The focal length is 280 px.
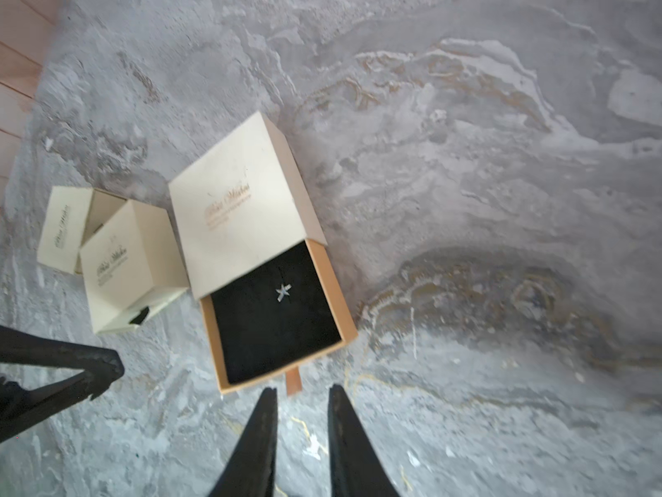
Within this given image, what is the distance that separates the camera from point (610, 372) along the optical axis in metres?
0.139

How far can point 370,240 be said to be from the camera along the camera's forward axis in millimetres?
182

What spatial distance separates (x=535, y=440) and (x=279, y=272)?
153 mm

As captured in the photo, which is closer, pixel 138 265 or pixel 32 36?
pixel 138 265

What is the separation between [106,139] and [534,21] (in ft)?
1.322

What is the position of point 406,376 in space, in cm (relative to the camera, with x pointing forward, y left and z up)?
(16.5, -4.2, -6.9)

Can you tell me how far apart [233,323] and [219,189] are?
0.086m

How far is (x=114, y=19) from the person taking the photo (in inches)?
13.02

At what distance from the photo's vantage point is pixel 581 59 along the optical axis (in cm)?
15.7

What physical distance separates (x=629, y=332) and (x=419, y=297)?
0.088 meters

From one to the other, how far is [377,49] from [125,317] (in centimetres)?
27.0

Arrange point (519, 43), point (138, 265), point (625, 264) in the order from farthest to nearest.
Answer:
point (138, 265), point (519, 43), point (625, 264)

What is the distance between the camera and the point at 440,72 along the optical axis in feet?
0.593

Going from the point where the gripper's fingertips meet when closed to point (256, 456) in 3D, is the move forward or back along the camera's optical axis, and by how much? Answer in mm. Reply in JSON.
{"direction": "back", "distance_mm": 31}

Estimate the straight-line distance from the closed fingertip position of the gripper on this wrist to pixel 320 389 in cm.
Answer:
9.2

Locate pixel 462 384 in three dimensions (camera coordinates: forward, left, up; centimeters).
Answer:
(15.6, -6.9, -6.7)

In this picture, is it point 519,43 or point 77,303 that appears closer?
point 519,43

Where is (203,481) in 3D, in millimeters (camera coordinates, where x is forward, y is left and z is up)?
(201, 96, -163)

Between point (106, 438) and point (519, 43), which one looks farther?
point (106, 438)

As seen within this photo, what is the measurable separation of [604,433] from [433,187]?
0.430 feet

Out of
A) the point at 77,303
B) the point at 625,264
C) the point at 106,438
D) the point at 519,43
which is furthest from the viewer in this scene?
the point at 77,303

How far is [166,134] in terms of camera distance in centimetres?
26.6

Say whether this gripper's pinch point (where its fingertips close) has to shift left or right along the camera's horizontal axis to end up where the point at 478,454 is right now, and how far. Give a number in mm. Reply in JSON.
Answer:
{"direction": "right", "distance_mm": 83}

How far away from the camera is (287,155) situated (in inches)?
7.62

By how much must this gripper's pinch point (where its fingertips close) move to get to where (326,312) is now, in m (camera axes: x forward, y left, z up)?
(0.067, -0.005, 0.015)

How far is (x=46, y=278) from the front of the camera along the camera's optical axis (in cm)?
31.3

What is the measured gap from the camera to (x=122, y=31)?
12.58 inches
